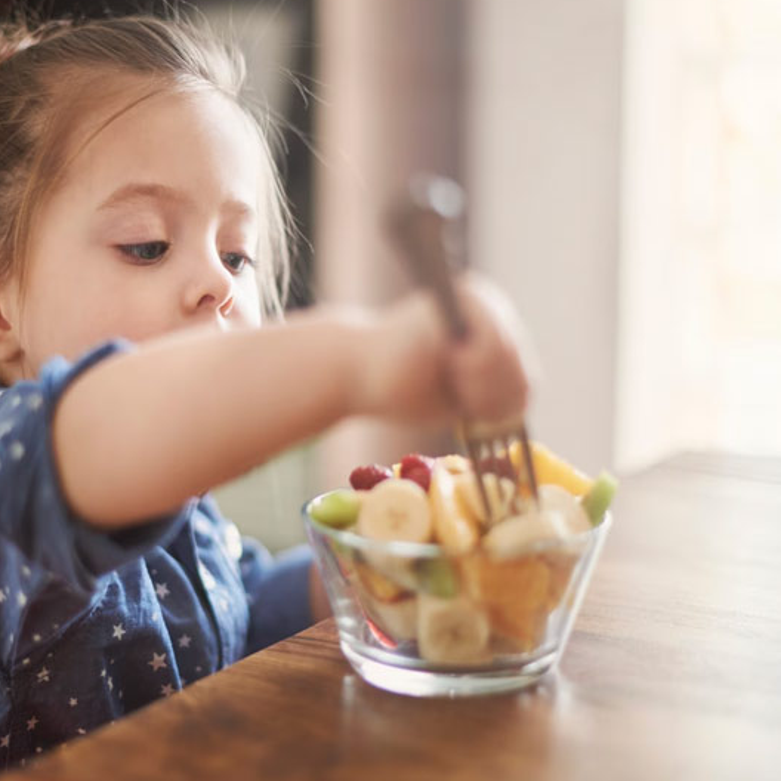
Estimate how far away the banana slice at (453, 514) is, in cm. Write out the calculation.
Edge pixels: (434, 463), (474, 546)
Actual size ≈ 4.4 cm
Size in pixels = √((474 − 434)² + (546 − 463)²) = 92 px
Focal length ≈ 1100 px
Distance from the camera = focal length × actual size ÷ size in pixels = 1100 × 4.4 ÷ 92 = 52.6 cm
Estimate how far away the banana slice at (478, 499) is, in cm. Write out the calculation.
Edge pixels: (462, 500), (519, 500)
Actual size ≈ 2.8 cm
Size in pixels = 519 − 462 = 57 px
Distance from the camera = focal length × actual size ÷ size in pixels = 1100 × 2.8 ÷ 57 = 54.0 cm
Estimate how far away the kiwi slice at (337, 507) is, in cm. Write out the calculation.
Edge pixels: (307, 507), (361, 507)
Actual size ≈ 2.8 cm
Size in pixels = 361 − 307 = 54 px
Distance from the camera = focal length × actual size ÷ size in pixels = 1100 × 2.8 ÷ 54 = 57.0 cm
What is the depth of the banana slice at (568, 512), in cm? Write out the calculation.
Edge pixels: (540, 486), (590, 529)
Actual size ≈ 3.4 cm
Size in pixels = √((590 − 540)² + (529 − 486)²) = 66 px
Distance from the camera = focal length × actual size ÷ size in pixels = 1100 × 3.4 ÷ 66 = 56.7 cm
